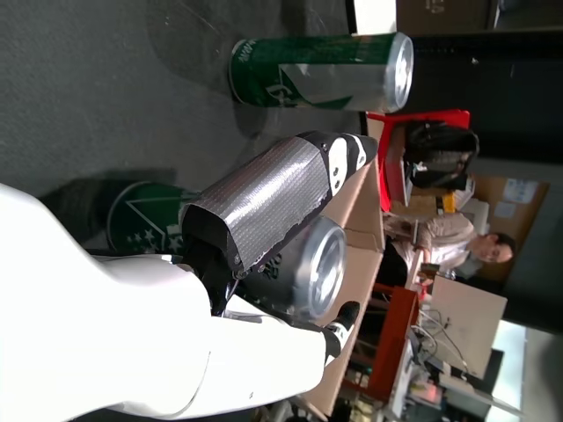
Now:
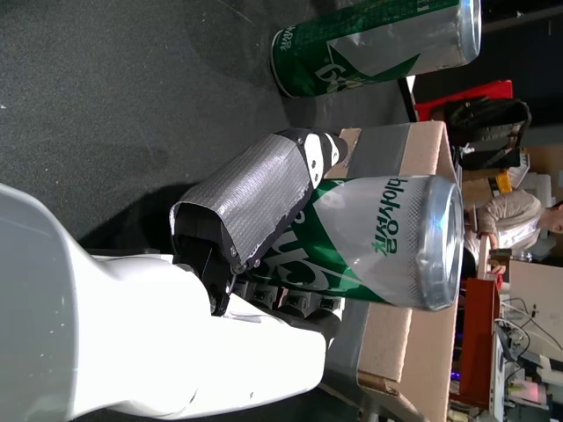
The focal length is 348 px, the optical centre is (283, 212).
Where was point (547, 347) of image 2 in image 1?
[451, 356]
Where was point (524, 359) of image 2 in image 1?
[430, 364]
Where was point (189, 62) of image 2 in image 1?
[145, 61]
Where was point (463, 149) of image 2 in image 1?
[416, 166]
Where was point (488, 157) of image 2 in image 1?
[436, 178]
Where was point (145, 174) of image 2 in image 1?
[85, 159]
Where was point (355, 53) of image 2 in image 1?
[301, 81]
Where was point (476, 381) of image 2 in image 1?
[383, 378]
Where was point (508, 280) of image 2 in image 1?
[431, 292]
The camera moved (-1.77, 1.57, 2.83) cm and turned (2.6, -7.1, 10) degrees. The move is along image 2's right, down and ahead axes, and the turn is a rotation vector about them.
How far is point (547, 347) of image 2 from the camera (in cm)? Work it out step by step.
Same point in image 1: (451, 356)
Lens distortion: small
With the camera's turn undone = (451, 356) rotated by (-2.6, 7.1, -10) degrees = (539, 348)
Disparity in x = 539 - 547 = -8 px, too small to triangulate
Depth ≈ 151.8 cm
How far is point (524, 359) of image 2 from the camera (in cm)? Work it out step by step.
Same point in image 1: (430, 364)
Lens distortion: small
With the camera's turn undone = (430, 364) rotated by (-2.6, 7.1, -10) degrees = (516, 360)
Disparity in x = 516 - 524 = -8 px, too small to triangulate
Depth ≈ 149.3 cm
